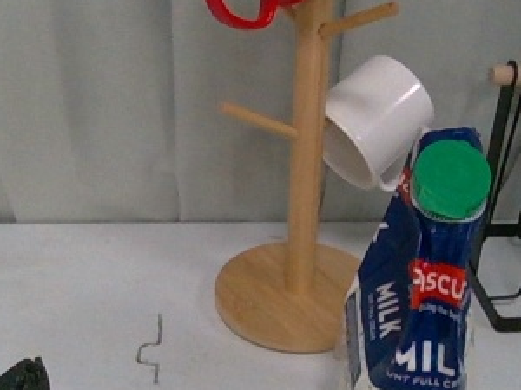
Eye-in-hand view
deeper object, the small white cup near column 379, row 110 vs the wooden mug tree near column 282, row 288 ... wooden mug tree
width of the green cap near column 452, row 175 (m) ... 0.030
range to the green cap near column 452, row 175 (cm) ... 26.6
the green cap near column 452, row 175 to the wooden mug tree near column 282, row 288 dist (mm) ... 267
